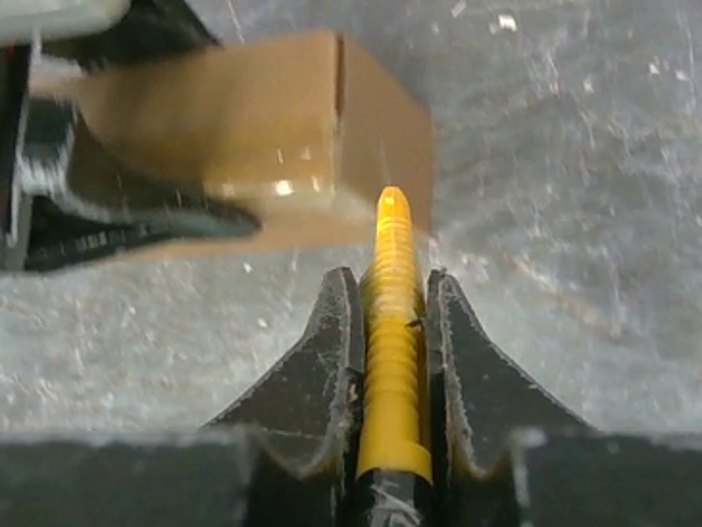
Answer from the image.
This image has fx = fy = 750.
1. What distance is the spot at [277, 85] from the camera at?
23.8 centimetres.
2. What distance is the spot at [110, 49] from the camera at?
25.4 centimetres.
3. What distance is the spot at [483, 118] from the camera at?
30.5 centimetres.
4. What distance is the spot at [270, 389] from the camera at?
9.3 centimetres.
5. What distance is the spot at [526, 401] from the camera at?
8.7 centimetres.
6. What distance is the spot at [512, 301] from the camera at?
29.1 centimetres.
